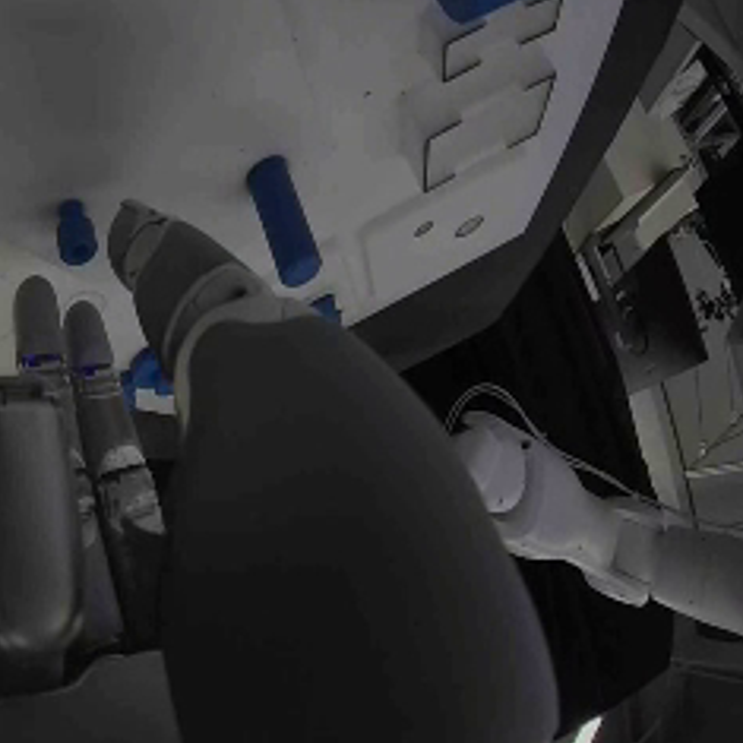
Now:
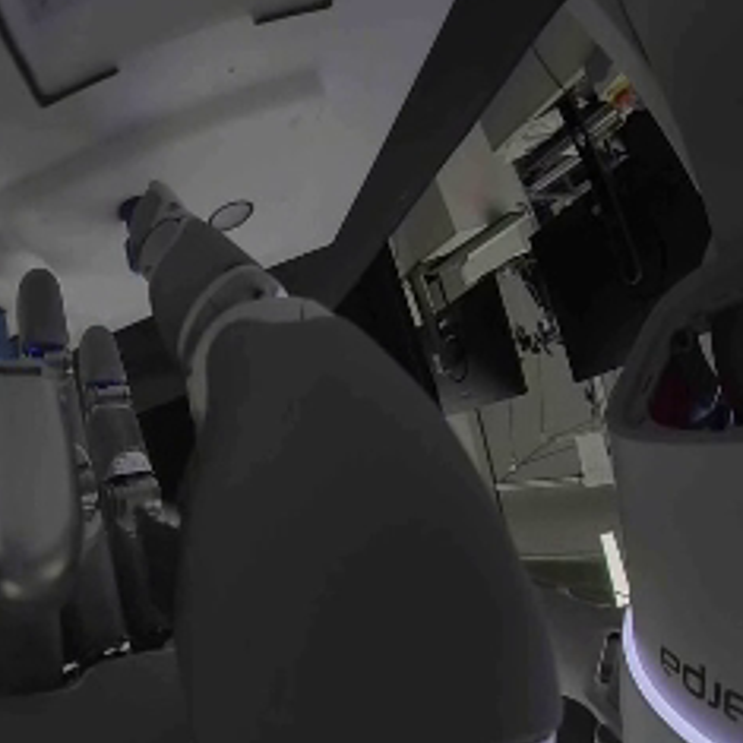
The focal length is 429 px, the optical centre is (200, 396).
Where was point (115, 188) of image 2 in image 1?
[418, 221]
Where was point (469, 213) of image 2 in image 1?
[635, 176]
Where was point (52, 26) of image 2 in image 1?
[438, 165]
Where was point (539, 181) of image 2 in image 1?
[700, 129]
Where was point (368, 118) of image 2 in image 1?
[546, 156]
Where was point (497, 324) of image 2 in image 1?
[674, 290]
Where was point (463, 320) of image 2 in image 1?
[639, 289]
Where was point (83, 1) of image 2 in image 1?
[450, 155]
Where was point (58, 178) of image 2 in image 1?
[394, 218]
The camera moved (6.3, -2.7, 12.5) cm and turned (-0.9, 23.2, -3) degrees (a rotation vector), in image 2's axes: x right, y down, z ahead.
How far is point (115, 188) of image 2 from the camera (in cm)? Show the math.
In image 1: (418, 221)
Lens distortion: too large to triangulate
Depth: about 13.8 cm
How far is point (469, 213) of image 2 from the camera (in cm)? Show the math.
In image 1: (635, 176)
Lens distortion: too large to triangulate
Depth: about 122.2 cm
